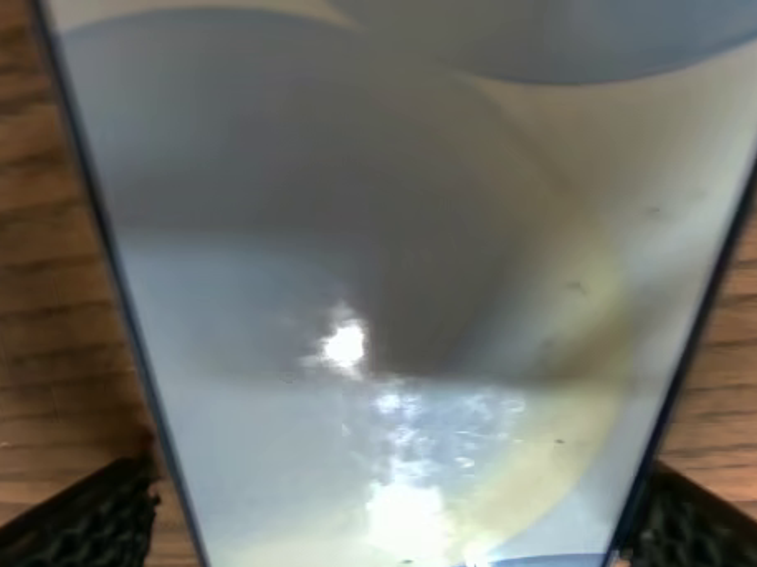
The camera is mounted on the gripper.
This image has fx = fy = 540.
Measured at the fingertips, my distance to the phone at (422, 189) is 6 centimetres.
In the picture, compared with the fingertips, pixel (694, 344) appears higher.
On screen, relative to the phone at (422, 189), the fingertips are lower.
